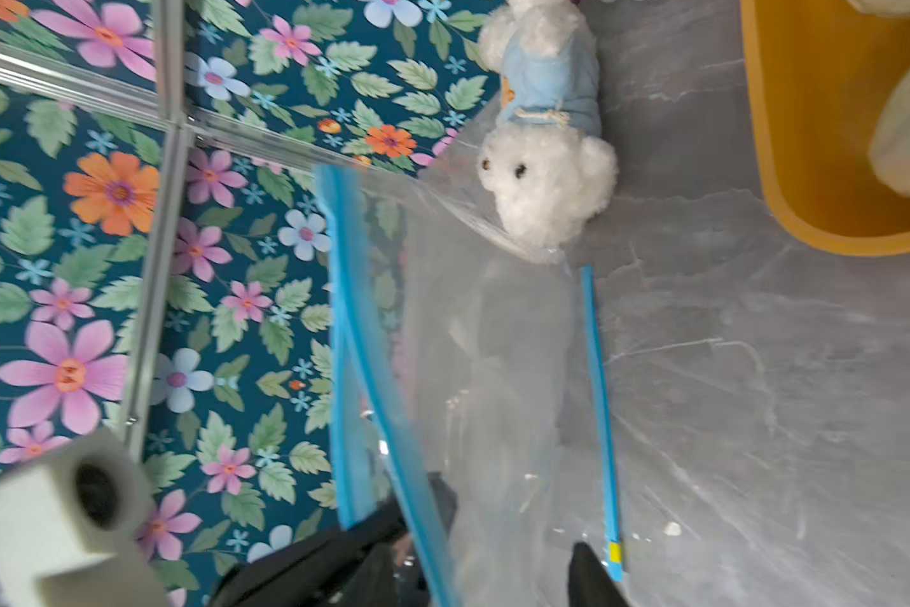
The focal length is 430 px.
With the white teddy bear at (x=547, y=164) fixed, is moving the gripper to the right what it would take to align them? yes
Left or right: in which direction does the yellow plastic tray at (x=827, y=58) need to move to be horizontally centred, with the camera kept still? left
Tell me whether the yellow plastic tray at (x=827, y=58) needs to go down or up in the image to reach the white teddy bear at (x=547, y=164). down
